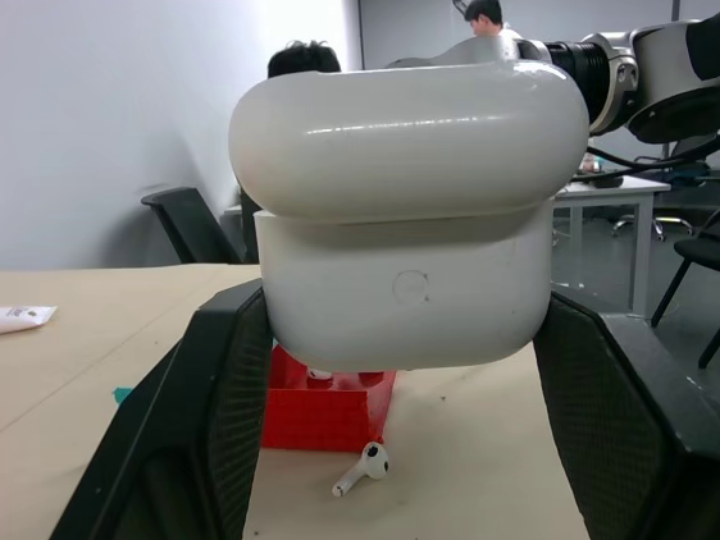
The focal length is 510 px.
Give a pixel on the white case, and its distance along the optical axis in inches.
(406,218), 3.0 inches
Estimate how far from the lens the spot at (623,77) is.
12.4 inches.
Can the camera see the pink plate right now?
No.
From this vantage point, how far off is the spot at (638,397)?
2.4 inches.
